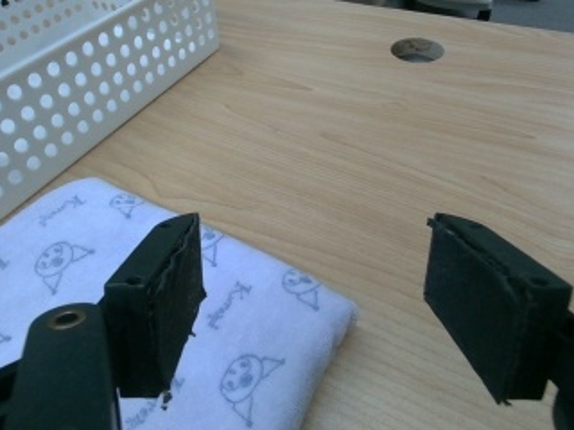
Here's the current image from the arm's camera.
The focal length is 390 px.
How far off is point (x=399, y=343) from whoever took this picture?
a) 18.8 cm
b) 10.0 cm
a) 18.8 cm
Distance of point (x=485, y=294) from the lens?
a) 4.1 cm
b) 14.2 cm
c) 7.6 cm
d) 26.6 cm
c) 7.6 cm
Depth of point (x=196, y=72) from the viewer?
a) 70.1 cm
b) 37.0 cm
b) 37.0 cm
